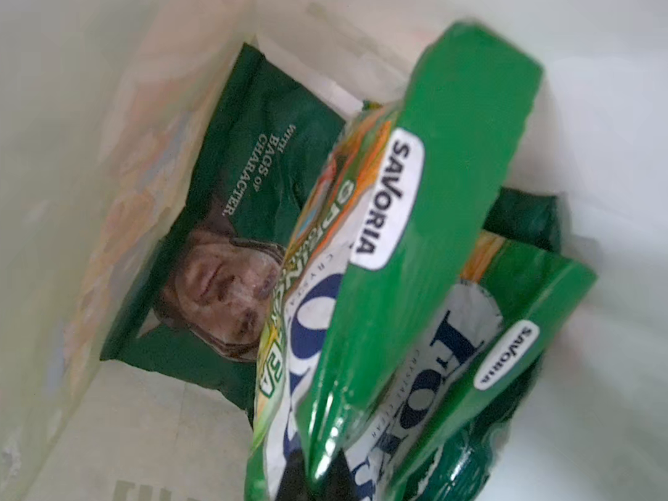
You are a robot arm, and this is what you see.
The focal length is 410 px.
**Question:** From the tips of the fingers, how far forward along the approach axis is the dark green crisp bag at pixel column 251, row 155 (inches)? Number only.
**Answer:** 6.0

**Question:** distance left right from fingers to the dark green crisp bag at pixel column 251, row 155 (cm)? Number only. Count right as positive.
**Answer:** -3.9

